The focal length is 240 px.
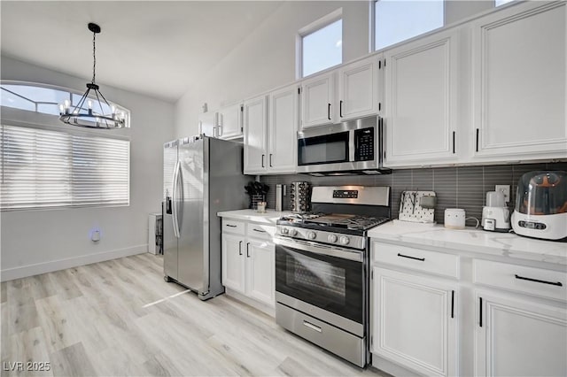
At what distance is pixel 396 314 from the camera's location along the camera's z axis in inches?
61.4

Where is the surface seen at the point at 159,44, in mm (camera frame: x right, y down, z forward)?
(-1666, -1926, 3213)

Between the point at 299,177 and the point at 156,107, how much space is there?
358 cm

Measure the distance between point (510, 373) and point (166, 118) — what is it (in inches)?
221

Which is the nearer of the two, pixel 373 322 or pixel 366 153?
pixel 373 322

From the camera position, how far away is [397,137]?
1865 mm

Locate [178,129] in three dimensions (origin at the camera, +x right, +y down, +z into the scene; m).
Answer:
(-2.13, -1.20, 4.88)

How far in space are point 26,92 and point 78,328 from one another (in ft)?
11.1

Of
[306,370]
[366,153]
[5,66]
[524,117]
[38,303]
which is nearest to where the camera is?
[524,117]

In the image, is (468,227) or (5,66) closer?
(468,227)

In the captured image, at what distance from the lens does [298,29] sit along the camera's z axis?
9.45 feet

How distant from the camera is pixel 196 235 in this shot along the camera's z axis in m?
2.77

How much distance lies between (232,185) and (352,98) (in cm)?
166

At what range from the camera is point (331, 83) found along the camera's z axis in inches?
87.6

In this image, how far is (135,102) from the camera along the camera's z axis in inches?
173

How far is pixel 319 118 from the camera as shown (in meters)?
2.31

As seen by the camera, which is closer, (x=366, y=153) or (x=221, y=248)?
(x=366, y=153)

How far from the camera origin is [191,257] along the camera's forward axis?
2.83 meters

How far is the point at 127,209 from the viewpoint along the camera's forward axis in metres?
4.31

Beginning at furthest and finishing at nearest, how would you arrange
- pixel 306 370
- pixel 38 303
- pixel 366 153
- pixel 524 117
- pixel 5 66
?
pixel 5 66
pixel 38 303
pixel 366 153
pixel 306 370
pixel 524 117

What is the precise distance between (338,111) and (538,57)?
125cm

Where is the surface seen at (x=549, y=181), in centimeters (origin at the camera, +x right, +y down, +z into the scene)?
(149, -4, 134)

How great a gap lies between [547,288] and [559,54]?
49.2 inches
